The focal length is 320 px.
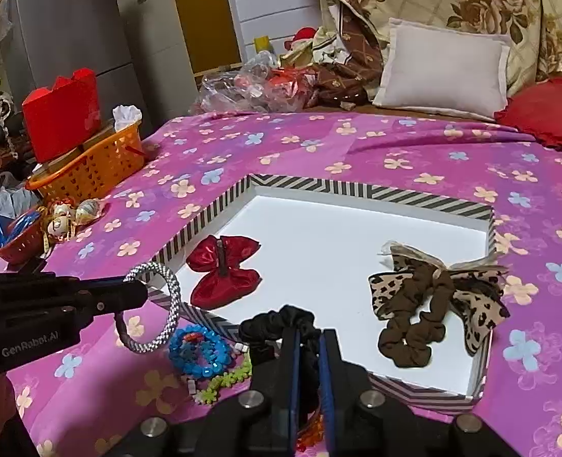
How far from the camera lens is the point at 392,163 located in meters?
0.477

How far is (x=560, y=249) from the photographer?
251 mm

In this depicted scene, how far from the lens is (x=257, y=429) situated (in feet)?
0.211

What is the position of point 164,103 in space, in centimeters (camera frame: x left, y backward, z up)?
(71.7, -171.8, 77.4)

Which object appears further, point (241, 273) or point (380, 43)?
point (380, 43)

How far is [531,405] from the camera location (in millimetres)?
143

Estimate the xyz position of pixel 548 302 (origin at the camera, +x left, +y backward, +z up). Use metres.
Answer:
(-0.249, -0.206, -0.063)

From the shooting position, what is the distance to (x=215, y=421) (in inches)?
2.45

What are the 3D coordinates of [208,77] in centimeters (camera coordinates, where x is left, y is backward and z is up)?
(25.1, -95.7, 51.4)

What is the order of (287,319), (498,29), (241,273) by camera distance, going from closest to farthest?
1. (287,319)
2. (241,273)
3. (498,29)

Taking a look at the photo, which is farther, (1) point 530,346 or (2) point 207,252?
(2) point 207,252

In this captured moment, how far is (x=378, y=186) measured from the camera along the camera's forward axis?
352 mm

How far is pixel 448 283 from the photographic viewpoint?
0.722ft

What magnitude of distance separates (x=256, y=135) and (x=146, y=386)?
1.865 feet

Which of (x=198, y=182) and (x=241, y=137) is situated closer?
(x=198, y=182)

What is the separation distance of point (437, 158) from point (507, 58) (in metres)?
0.662

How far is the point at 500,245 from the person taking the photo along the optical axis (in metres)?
0.282

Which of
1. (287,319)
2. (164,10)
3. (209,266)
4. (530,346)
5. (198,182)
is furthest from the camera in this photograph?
(164,10)

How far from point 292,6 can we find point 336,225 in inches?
44.86

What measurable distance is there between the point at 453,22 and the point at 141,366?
3.892ft

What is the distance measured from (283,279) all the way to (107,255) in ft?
0.979

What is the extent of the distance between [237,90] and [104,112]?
0.716m

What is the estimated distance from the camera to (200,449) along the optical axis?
2.07 inches
